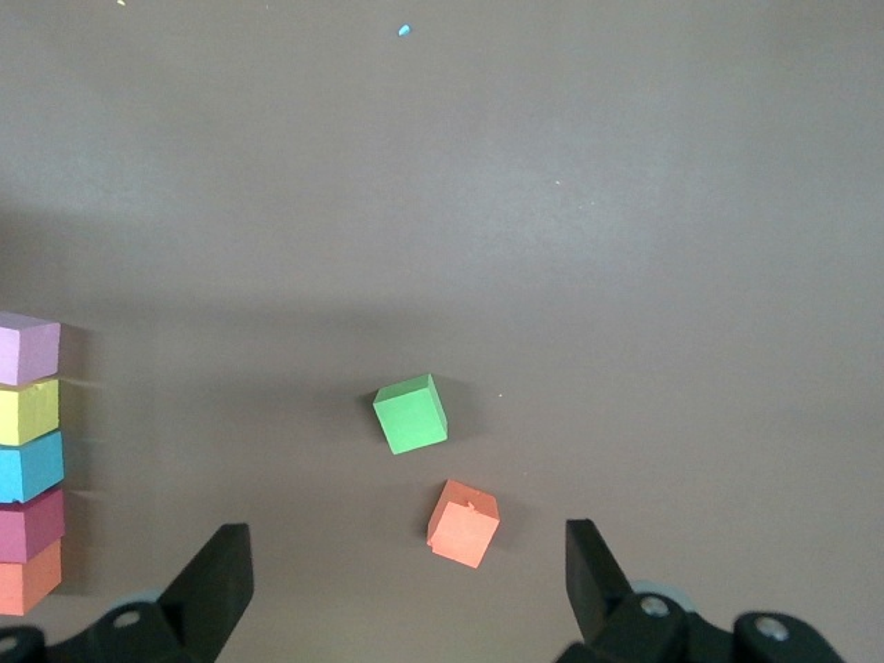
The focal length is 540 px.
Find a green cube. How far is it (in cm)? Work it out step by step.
Pixel: (409, 410)
Edge pixels: (381, 425), (441, 405)
Size in pixels = √((441 - 381)² + (425 - 405)²) = 63 px
Physical size ≈ 6.5 cm
Distance from the camera = focal length · physical size / size in pixels = 540 · 6.5 / 63 = 55.7 cm
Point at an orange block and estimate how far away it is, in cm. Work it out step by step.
Pixel: (464, 521)
Edge pixels: (449, 559), (477, 489)
Size in pixels = √((477 - 449)² + (559 - 489)²) = 75 px
Physical size ≈ 8.0 cm
Distance from the camera = focal length · physical size / size in pixels = 540 · 8.0 / 75 = 57.6 cm
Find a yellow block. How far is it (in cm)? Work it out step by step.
Pixel: (29, 408)
Edge pixels: (29, 384), (29, 441)
Size in pixels = 441 - 384 = 57 px
Physical size ≈ 6.3 cm
Distance from the camera = focal length · physical size / size in pixels = 540 · 6.3 / 57 = 59.7 cm
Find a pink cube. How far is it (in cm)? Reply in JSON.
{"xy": [32, 524], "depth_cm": 58.4}
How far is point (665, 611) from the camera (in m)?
0.102
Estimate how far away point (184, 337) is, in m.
0.596
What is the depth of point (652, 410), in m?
0.610
